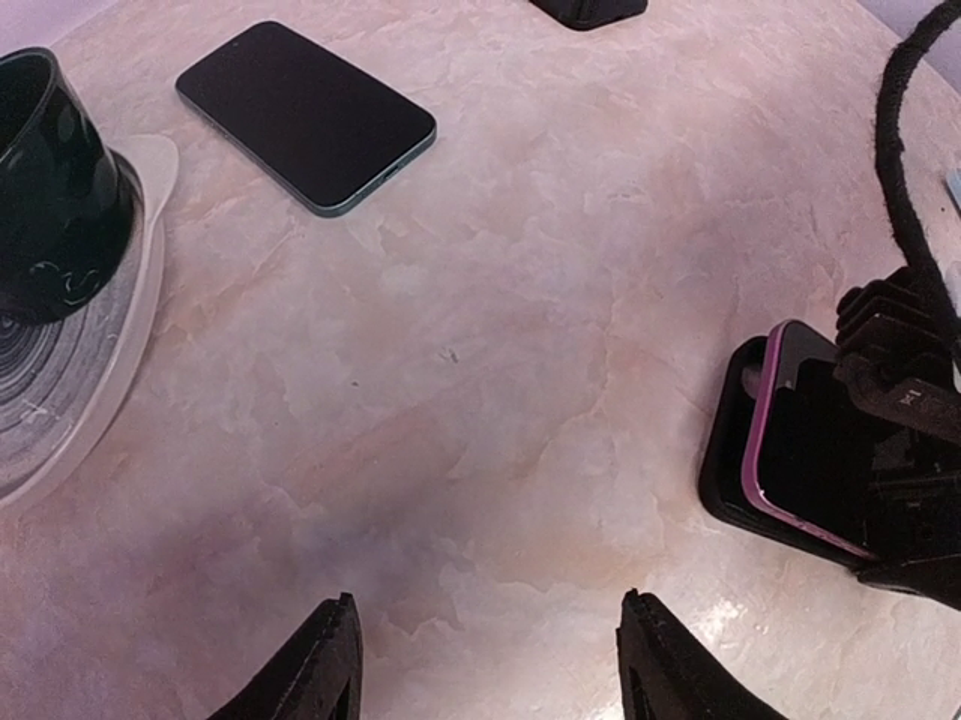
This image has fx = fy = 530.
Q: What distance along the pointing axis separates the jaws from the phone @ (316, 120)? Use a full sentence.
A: In the pointing direction, the distance still to close between the jaws and the phone @ (316, 120) is 18.7 cm.
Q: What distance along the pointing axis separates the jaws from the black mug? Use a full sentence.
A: In the pointing direction, the distance still to close between the jaws and the black mug is 9.1 cm.
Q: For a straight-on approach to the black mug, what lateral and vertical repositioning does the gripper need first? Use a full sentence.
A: The sideways and vertical offset from the gripper's axis to the black mug is 14.8 cm left and 7.8 cm up.
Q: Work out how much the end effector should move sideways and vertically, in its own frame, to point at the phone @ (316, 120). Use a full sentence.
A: In the tool frame, pointing the fingers straight at the phone @ (316, 120) calls for a shift of 7.8 cm left and 9.0 cm up.
